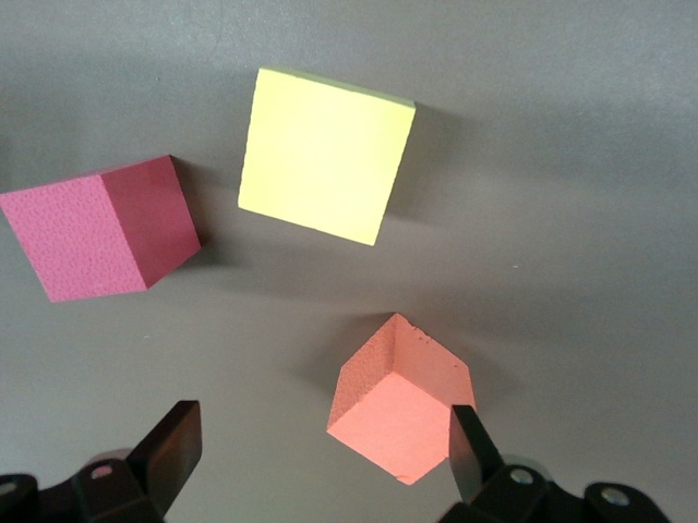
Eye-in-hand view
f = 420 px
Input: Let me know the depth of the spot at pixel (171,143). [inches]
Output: approximately 9.5 in
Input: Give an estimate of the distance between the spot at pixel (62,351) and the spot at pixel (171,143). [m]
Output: approximately 0.193 m
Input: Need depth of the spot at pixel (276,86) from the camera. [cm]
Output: approximately 16.5 cm
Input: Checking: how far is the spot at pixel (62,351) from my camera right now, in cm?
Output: approximately 31.7 cm
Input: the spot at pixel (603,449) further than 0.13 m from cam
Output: yes
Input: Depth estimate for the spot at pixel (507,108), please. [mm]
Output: approximately 212 mm
